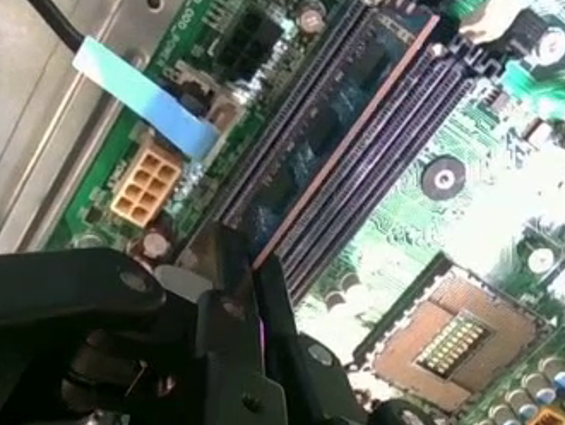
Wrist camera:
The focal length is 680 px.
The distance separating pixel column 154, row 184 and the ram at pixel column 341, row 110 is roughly 5 cm.
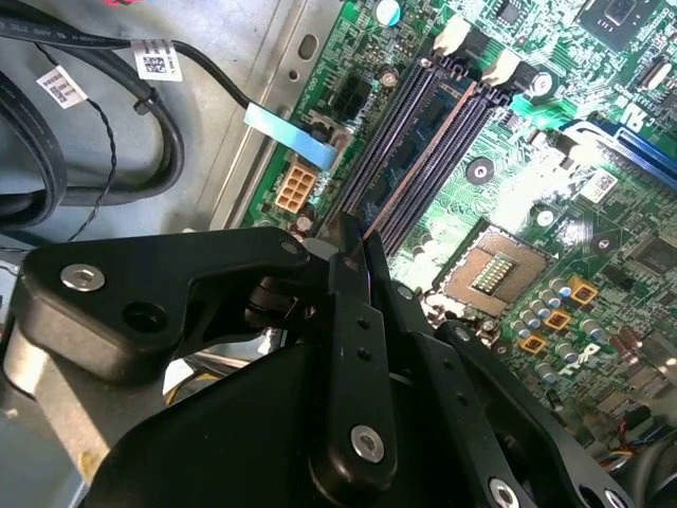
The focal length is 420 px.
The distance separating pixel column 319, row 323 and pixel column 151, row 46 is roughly 11 cm.
